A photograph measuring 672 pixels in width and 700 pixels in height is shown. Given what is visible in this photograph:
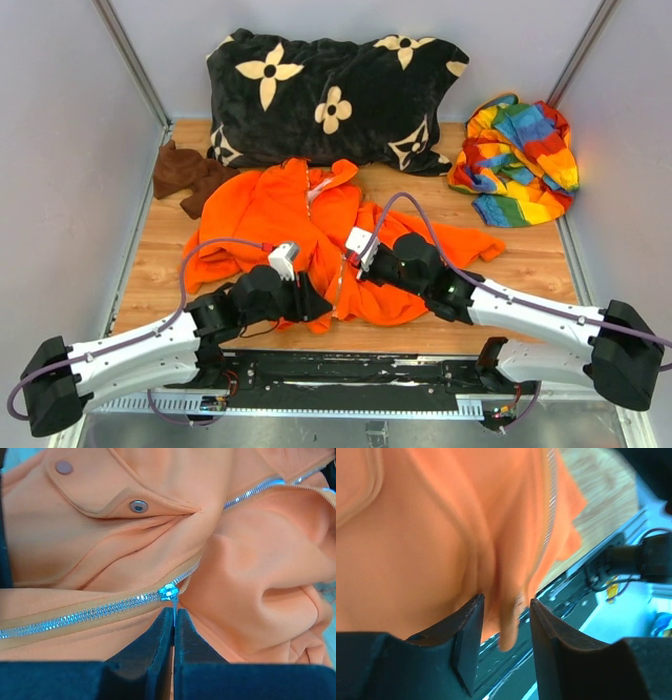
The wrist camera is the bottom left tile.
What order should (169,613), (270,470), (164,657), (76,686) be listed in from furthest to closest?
(270,470) → (169,613) → (164,657) → (76,686)

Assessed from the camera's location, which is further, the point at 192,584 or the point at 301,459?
the point at 301,459

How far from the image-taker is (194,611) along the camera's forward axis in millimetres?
264

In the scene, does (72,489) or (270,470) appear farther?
(270,470)

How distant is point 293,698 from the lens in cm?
3.1

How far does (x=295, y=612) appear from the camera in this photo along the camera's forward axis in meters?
0.241

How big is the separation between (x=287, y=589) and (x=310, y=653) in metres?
0.091

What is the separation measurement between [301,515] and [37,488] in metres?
0.263

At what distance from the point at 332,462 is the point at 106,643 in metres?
0.387

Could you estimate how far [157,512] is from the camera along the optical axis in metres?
0.231

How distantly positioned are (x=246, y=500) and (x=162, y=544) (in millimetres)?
149

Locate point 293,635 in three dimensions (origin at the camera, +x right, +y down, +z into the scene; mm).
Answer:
(112, 55, 240)

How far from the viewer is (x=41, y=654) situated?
174mm

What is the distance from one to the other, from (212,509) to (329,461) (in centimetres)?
25.0

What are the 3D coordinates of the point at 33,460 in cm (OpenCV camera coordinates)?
(-13.5, -11.5, 29.0)

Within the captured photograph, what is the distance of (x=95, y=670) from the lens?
0.035 meters

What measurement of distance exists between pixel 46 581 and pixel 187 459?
15.7cm

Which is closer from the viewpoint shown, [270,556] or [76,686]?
[76,686]

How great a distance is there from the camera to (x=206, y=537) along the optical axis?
22.0cm

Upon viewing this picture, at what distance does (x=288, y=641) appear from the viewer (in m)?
0.258

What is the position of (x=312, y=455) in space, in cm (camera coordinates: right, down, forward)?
(19.7, -16.2, 36.6)

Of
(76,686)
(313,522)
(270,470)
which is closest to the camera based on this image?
(76,686)

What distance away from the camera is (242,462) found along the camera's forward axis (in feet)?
1.103
